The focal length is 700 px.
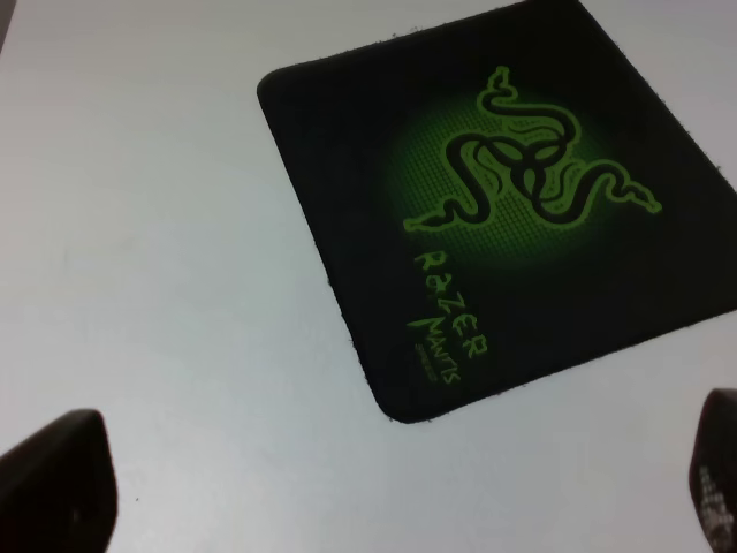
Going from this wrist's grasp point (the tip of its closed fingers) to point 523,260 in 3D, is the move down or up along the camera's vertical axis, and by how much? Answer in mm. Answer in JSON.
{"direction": "up", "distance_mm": 42}

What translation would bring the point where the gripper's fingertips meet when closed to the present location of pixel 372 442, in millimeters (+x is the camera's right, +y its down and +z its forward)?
(-5, 54, 238)

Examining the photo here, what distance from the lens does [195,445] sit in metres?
0.364

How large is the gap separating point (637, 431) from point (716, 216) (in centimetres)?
35.7

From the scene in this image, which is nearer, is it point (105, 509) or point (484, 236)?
point (105, 509)

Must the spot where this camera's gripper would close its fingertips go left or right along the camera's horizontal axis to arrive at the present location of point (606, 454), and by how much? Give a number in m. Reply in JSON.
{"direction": "right", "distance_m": 0.112}

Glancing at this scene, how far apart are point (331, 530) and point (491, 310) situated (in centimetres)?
14.6

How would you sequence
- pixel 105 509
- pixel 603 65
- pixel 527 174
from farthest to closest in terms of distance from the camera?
pixel 603 65 > pixel 527 174 > pixel 105 509

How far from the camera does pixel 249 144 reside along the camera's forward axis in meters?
0.472

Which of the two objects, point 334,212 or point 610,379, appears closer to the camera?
point 610,379

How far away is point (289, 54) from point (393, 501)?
33.0cm

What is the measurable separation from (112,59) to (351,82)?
0.181 m

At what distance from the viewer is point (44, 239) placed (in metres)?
0.439

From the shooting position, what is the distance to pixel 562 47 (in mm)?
502

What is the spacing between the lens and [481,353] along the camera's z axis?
1.254ft

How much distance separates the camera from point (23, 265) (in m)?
0.429

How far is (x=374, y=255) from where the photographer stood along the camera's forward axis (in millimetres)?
419

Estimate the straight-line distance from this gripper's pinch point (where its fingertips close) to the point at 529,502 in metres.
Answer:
0.243

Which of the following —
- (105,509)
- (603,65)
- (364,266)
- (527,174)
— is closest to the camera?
(105,509)

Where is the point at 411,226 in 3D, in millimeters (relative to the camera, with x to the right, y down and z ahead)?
(22, -34, 428)

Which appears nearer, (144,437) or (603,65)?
(144,437)

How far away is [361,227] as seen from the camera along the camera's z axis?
16.94 inches

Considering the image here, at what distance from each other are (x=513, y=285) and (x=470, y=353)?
5.0 cm

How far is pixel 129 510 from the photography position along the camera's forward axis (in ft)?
0.309

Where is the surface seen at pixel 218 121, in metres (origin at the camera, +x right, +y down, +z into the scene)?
(-0.109, -0.110, 0.484)

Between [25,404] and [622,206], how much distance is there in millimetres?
361

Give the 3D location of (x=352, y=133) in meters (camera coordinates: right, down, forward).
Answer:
(-0.015, -0.100, 0.471)
